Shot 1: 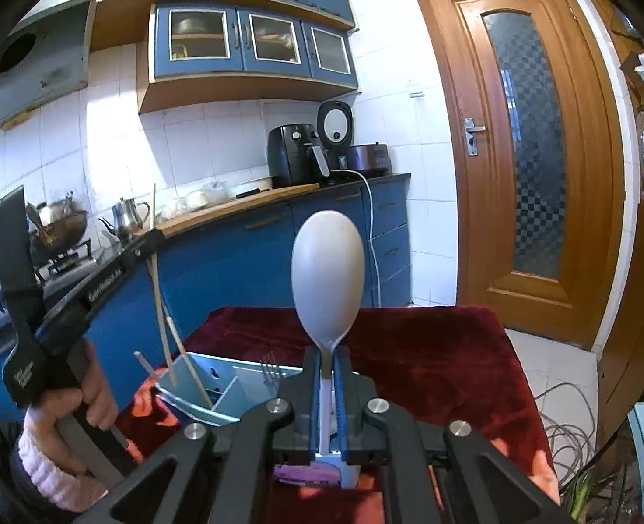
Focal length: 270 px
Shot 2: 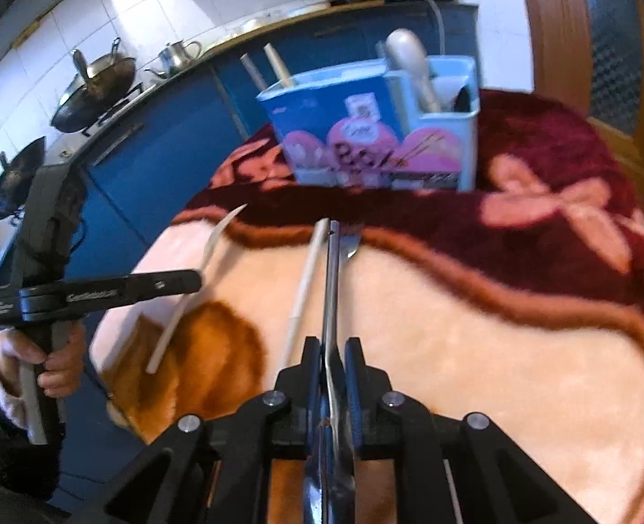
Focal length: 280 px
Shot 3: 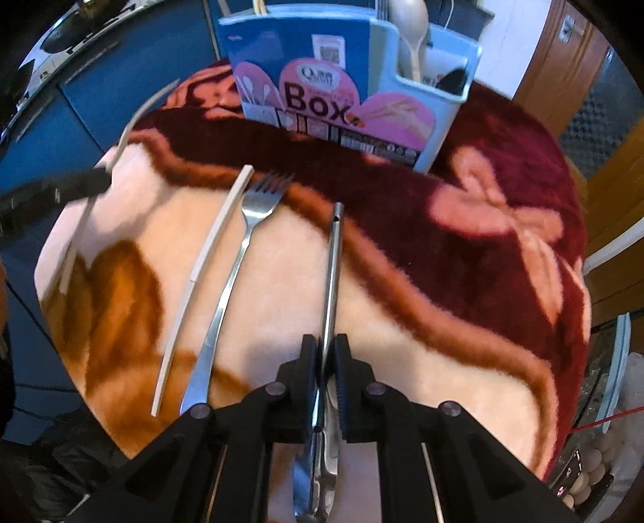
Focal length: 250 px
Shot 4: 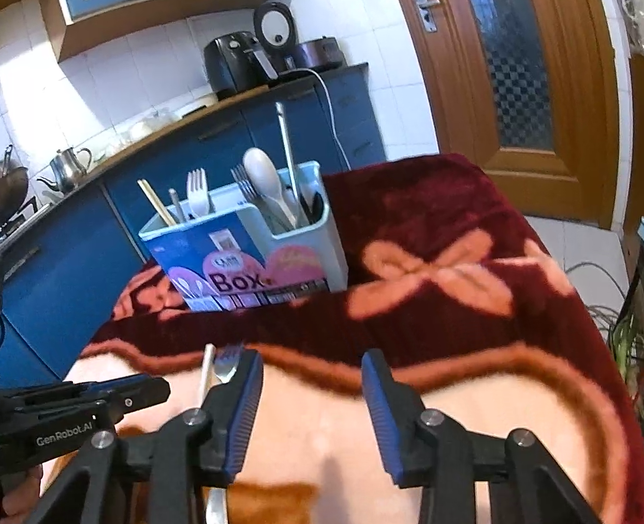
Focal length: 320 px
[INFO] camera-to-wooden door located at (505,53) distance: 90 cm
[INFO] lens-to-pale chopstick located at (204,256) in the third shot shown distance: 14 cm
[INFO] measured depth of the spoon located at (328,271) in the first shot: 10 cm
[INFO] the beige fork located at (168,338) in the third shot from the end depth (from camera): 21 cm
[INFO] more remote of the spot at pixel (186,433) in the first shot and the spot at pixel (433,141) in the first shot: the spot at pixel (433,141) in the first shot
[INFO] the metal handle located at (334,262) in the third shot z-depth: 13 cm
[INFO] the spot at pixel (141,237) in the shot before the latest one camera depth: 15 cm
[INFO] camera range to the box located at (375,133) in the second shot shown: 20 cm
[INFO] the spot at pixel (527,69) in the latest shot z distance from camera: 89 cm
